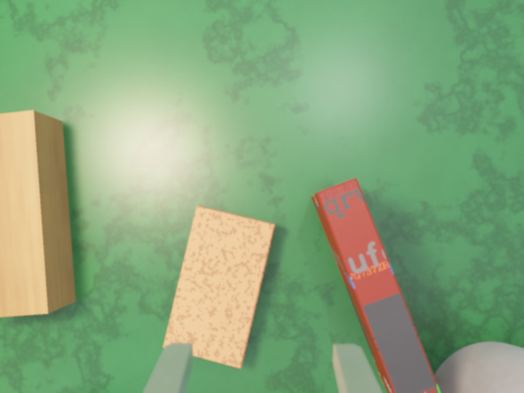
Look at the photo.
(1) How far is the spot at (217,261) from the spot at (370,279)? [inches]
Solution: 4
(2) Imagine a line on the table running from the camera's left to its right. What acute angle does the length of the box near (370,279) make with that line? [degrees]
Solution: 69
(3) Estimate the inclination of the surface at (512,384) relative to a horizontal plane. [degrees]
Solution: 89
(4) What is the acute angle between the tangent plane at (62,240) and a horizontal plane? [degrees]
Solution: 90
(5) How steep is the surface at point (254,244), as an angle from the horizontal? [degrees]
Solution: 0
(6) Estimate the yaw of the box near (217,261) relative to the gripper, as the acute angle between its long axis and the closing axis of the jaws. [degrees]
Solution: 77
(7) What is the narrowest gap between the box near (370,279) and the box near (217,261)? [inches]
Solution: 1
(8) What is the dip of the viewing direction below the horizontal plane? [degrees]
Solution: 85
